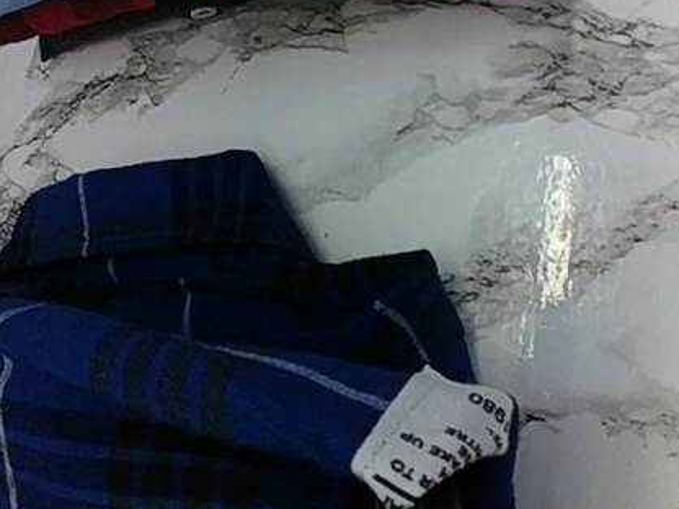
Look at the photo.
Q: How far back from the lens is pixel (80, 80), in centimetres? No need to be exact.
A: 26 cm
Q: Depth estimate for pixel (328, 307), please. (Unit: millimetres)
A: 172 mm
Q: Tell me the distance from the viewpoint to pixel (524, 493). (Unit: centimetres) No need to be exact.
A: 15 cm
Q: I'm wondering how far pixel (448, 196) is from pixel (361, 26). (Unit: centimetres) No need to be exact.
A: 7 cm
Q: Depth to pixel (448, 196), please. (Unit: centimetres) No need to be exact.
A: 18 cm
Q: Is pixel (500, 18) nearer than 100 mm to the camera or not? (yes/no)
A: No
